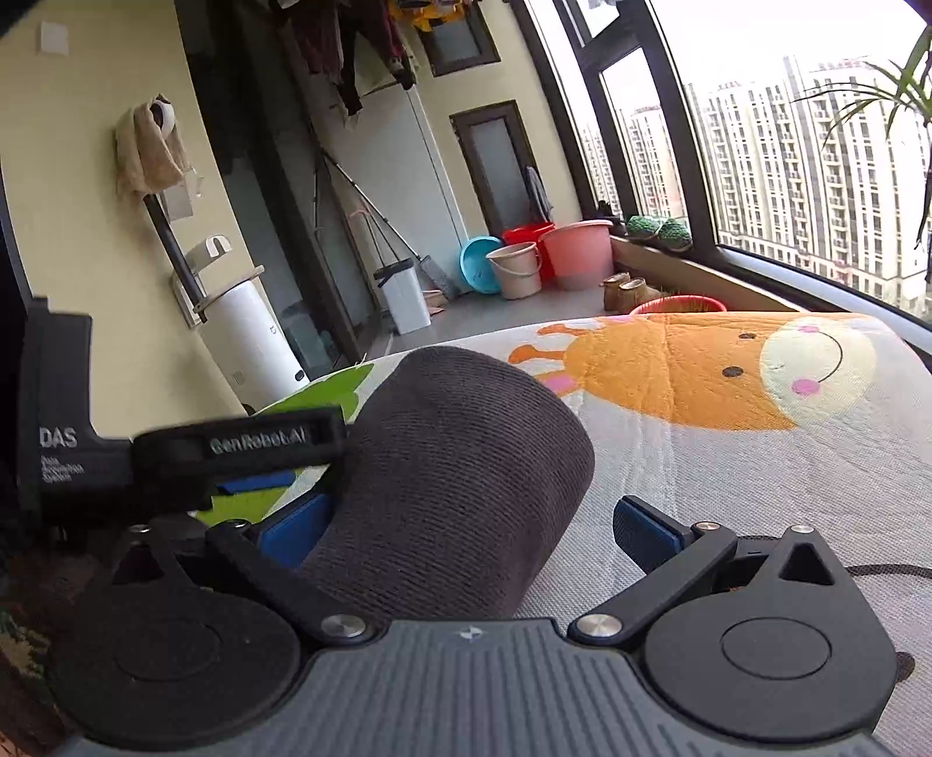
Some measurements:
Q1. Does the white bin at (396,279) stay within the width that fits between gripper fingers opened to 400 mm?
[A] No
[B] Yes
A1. [B]

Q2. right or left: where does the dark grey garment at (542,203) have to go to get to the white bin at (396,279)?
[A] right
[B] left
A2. [B]

